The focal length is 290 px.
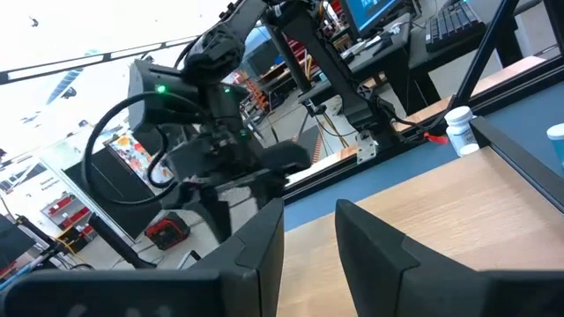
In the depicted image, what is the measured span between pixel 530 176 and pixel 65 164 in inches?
190.82

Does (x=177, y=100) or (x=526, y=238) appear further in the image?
(x=177, y=100)

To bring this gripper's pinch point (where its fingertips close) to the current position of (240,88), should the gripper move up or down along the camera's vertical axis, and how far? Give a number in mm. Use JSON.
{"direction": "up", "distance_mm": 118}

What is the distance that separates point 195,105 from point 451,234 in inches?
11.28

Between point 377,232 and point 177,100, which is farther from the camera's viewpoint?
point 177,100

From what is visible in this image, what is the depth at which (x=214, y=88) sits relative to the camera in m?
0.358

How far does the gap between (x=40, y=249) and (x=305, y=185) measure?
297.9 centimetres

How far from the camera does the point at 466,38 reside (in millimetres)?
830

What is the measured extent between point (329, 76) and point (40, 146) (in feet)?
14.886

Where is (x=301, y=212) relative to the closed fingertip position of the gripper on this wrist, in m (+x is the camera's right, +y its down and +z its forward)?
(0.032, 0.108, 0.593)

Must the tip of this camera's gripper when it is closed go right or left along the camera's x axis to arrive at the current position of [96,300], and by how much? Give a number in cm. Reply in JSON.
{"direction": "left", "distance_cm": 3.4}

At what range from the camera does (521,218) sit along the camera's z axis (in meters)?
0.189

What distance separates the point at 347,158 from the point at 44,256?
307.3 centimetres

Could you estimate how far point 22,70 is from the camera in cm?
283.7

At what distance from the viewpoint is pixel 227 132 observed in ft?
1.075

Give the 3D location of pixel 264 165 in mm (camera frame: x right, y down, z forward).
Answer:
(-22, 5, 318)

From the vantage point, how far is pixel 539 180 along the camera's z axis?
0.178 metres

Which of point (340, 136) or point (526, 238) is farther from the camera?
point (340, 136)

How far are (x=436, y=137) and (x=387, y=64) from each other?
46.2 centimetres

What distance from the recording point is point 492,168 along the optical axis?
0.244 meters

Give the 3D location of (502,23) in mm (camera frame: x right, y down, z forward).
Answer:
(391, -247, 505)

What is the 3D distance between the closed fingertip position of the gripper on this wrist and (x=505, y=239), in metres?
0.157

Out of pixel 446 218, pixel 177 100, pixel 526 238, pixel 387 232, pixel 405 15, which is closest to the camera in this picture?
pixel 387 232

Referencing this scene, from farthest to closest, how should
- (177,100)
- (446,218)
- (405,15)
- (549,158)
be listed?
(405,15), (549,158), (177,100), (446,218)

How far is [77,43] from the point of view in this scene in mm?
3176

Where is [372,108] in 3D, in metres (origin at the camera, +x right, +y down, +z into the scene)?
(0.188, -0.112, 0.609)

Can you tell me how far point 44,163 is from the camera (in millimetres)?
3726
